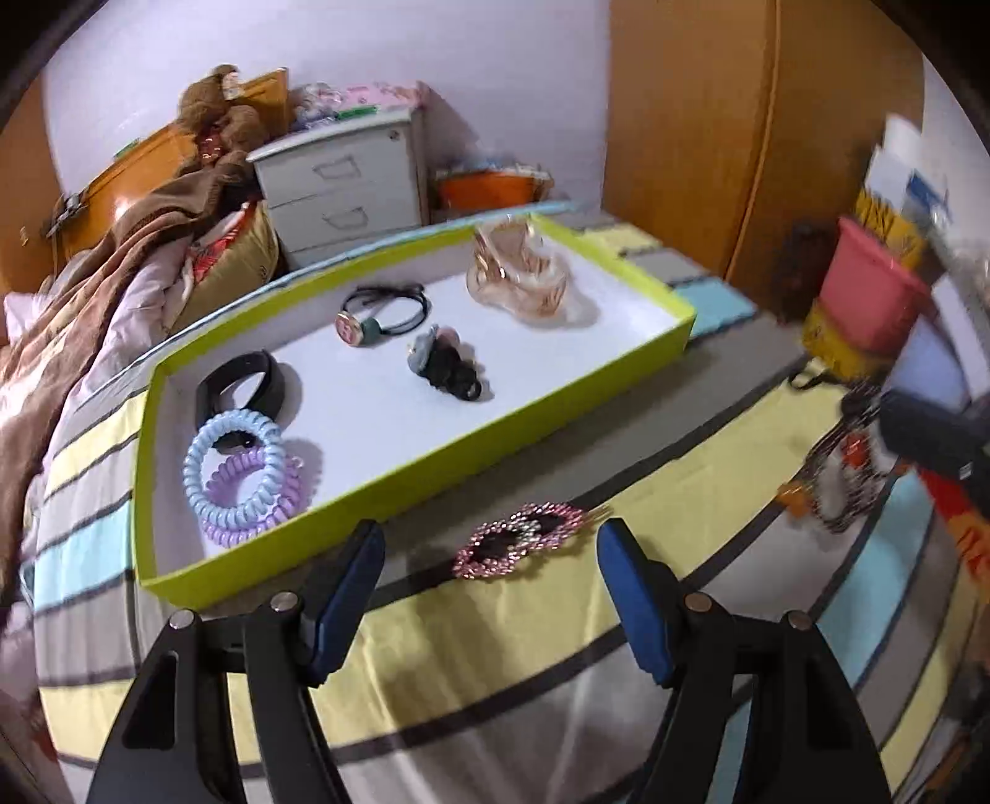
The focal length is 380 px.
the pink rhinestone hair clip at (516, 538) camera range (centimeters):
12.9
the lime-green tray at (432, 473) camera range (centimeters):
13.0
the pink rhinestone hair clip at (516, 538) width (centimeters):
1.6
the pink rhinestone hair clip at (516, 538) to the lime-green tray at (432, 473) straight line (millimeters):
37
